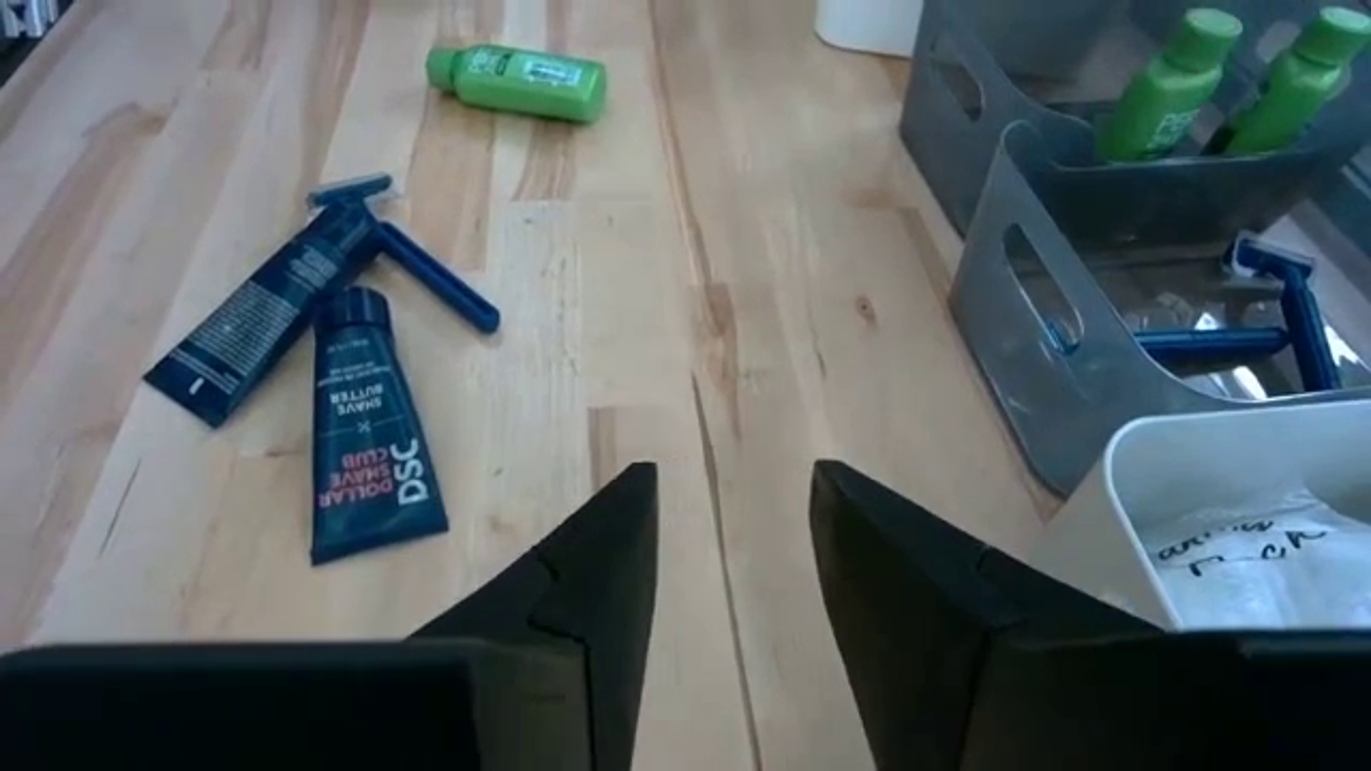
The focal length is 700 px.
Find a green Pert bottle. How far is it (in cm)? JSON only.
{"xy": [1168, 93], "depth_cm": 30.3}
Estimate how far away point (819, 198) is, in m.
0.366
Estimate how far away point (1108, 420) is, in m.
0.224
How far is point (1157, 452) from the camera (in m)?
0.199
